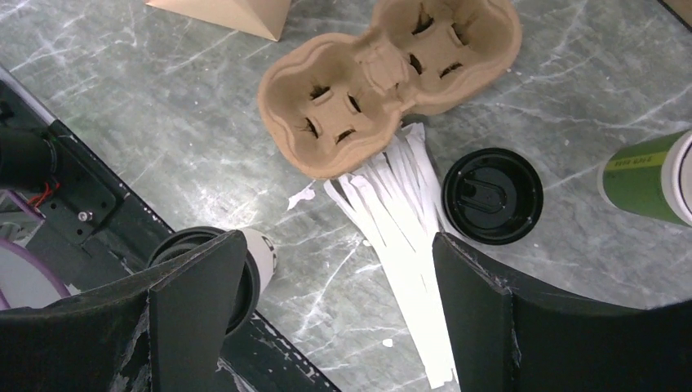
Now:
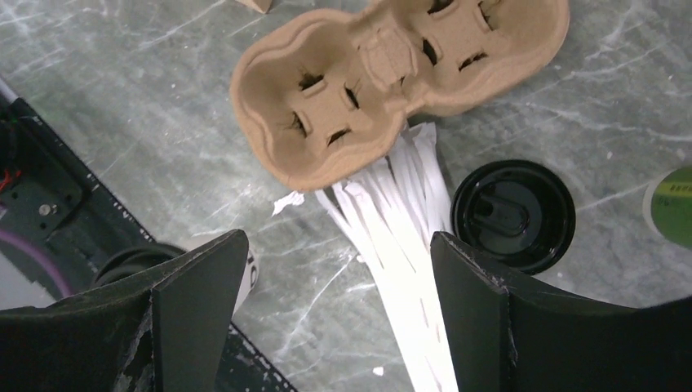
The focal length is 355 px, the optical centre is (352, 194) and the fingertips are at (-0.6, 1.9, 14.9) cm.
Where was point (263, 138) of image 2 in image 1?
[286, 137]
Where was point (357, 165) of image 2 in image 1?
[365, 154]
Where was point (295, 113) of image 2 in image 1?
[308, 119]
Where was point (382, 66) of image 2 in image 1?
[380, 75]
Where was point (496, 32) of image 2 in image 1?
[467, 46]
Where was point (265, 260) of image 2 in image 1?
[283, 250]
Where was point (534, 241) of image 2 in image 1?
[512, 215]
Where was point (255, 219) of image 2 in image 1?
[272, 214]
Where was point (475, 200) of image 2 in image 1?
[460, 184]
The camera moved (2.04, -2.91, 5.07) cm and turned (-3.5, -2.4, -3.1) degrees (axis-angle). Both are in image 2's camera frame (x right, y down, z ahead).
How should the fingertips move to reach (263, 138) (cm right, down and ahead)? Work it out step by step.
Match in image 1: (286, 137)
Lens distortion: small
Without the rotation = (286, 137) rotated by (3.5, 2.4, 3.1) degrees = (304, 112)
Shift in x = 304 − 263 = 41 px
Pixels from centre = 304 − 352 = -48 px
Depth = (focal length × move right − pixels from centre × move ahead) / shift = (355 × 2.04 − (-48) × 5.07) / 41 = (724.2 − (-243.36)) / 41 = 967.56 / 41 = 23.6 cm
Right of the camera = (x − centre x) × depth / focal length = (263 − 352) × 23.6 / 355 = -5.9 cm
Down from the camera = (y − centre y) × depth / focal length = (138 − 194) × 23.6 / 355 = -3.7 cm
From the fingertips = (right, down, depth) − fingertips = (-5.9, -3.7, 23.6) − (-0.6, 1.9, 14.9) = (-5.3, -5.6, 8.7) cm
Between the fingers? no
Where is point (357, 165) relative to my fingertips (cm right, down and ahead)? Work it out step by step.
Match in image 1: (365, 154)
Lens distortion: small
Without the rotation = (365, 154) rotated by (3.5, 2.4, 3.1) degrees = (383, 133)
Shift in y = 133 − 165 = -32 px
Pixels from centre = 133 − 194 = -61 px
Depth = (focal length × move down − pixels from centre × move ahead) / shift = (355 × (-2.91) − (-61) × 5.07) / (-32) = (-1033.05 − (-309.27)) / (-32) = -723.78 / (-32) = 22.6 cm
Right of the camera = (x − centre x) × depth / focal length = (357 − 352) × 22.6 / 355 = 0.3 cm
Down from the camera = (y − centre y) × depth / focal length = (165 − 194) × 22.6 / 355 = -1.8 cm
From the fingertips = (right, down, depth) − fingertips = (0.3, -1.8, 22.6) − (-0.6, 1.9, 14.9) = (0.9, -3.7, 7.7) cm
Between the fingers? no
